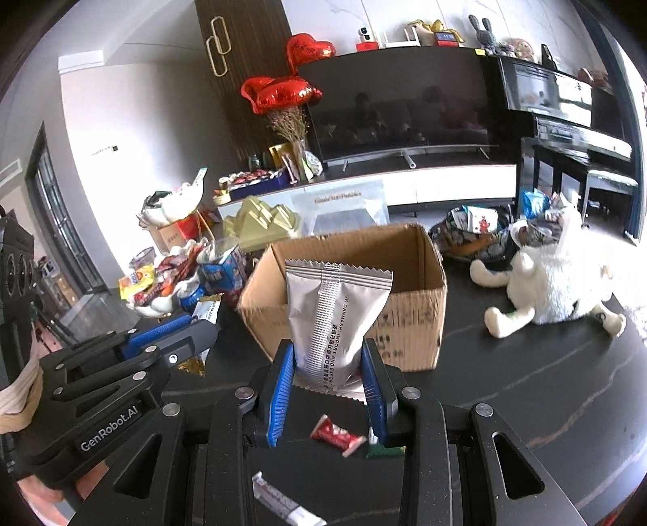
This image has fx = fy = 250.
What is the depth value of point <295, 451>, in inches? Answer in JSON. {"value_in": 10.3}
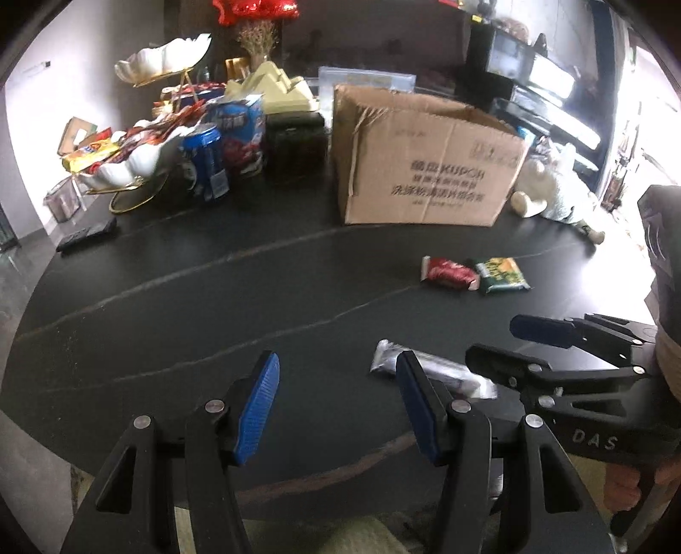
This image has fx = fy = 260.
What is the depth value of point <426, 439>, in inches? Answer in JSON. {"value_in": 2.8}
